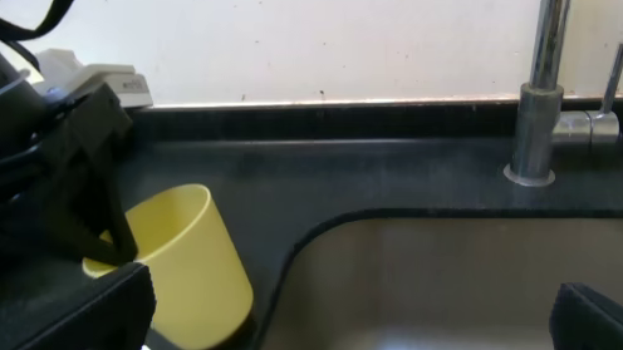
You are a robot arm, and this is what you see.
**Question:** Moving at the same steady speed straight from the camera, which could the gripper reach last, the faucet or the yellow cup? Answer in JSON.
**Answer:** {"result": "the faucet"}

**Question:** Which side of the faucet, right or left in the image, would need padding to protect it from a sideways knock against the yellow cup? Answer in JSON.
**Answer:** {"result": "left"}

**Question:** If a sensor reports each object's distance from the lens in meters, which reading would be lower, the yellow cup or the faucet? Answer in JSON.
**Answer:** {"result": "the yellow cup"}

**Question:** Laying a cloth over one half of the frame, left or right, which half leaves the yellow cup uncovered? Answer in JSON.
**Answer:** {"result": "right"}

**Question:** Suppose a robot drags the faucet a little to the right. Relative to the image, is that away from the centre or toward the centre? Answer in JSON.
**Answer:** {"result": "away from the centre"}

